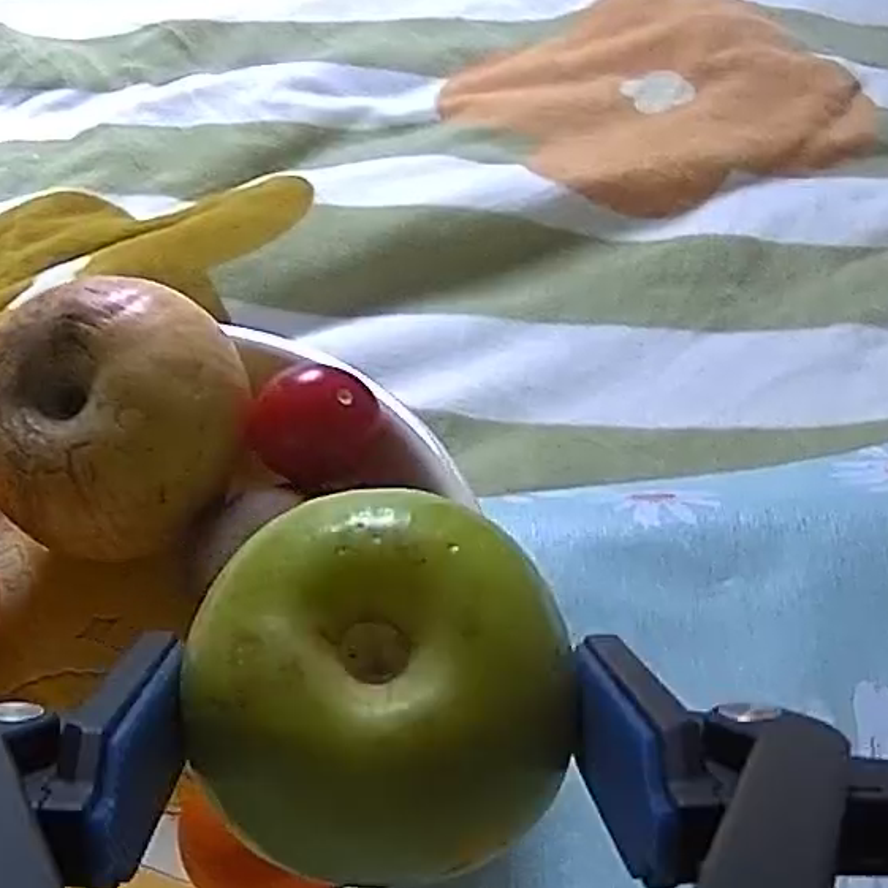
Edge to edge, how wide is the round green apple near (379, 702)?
~4.2 cm.
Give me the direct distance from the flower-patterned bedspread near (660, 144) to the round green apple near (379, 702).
~63.5 cm.
